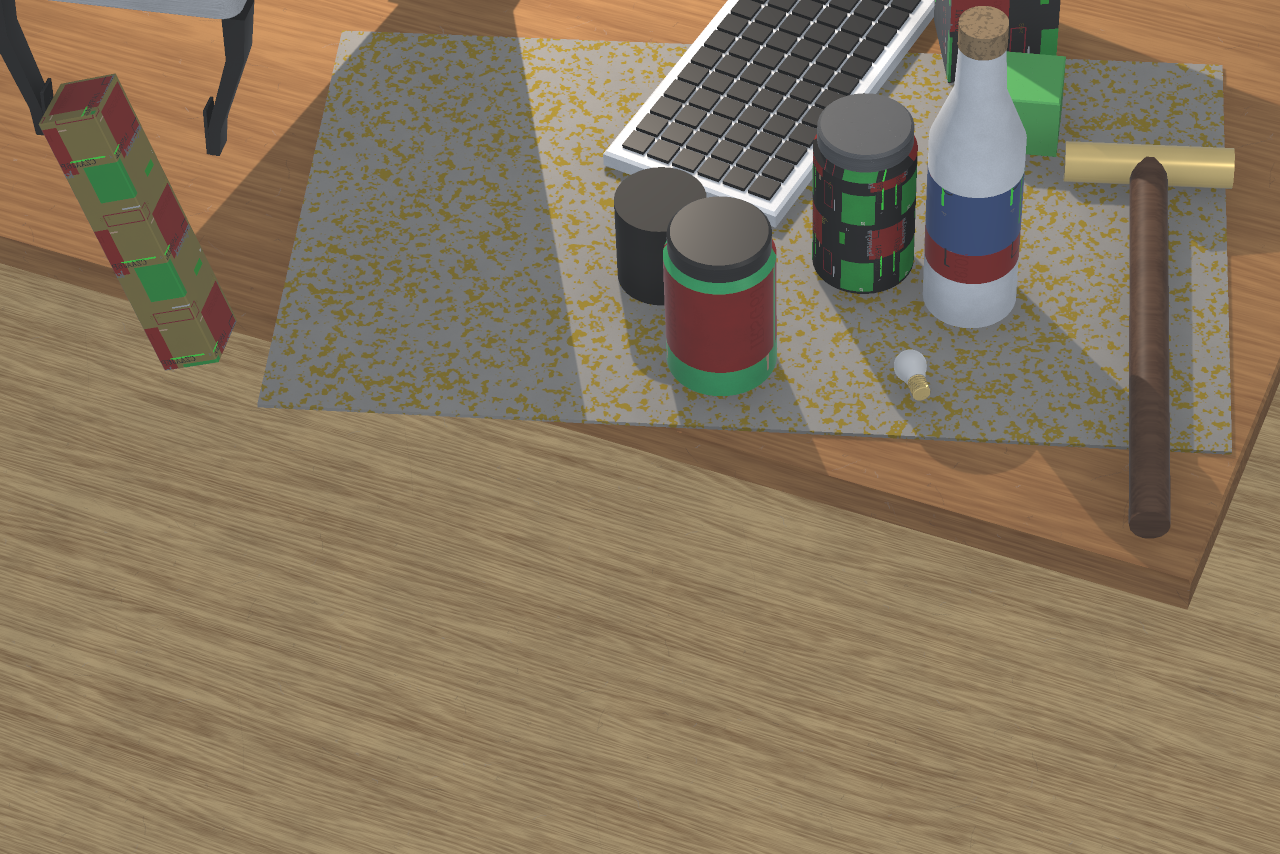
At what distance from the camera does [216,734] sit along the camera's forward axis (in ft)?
9.462

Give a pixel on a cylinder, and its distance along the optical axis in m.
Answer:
(648, 226), 2.232 m

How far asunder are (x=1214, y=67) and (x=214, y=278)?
71.6cm

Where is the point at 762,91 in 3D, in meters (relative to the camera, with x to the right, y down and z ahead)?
(0.083, -0.226, 2.387)

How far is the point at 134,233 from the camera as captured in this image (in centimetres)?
210.0

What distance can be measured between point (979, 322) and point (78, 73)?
0.662 meters

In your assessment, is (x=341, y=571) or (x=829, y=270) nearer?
(x=829, y=270)

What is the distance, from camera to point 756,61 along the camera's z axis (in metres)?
2.407

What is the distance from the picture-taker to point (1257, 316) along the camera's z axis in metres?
2.258

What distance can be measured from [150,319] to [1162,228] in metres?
0.651

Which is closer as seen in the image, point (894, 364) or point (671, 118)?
point (894, 364)

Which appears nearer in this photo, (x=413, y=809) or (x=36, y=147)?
(x=36, y=147)

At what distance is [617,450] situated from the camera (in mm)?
3081

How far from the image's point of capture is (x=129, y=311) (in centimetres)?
321.4

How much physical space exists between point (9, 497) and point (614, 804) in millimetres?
627

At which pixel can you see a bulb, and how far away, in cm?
(913,373), 220.7 cm

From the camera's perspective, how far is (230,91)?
203.5 cm

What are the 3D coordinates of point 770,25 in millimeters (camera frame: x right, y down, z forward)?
(90, -276, 2433)

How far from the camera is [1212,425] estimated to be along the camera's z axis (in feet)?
7.192
